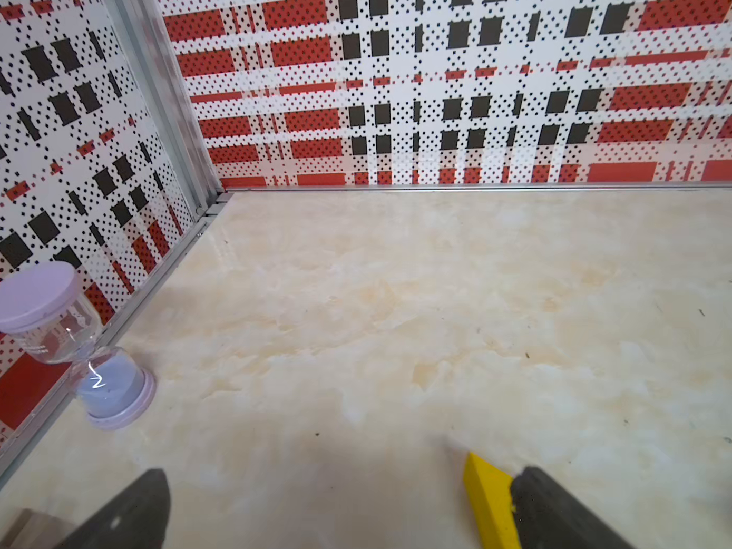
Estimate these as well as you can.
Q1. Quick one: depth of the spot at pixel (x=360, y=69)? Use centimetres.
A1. Maybe 40.2 centimetres.

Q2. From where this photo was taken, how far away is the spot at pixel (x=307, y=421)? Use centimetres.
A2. Maybe 21.8 centimetres.

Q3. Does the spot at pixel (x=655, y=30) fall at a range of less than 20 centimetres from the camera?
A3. no

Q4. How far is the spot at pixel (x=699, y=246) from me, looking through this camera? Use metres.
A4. The spot at pixel (x=699, y=246) sits about 0.317 metres away.

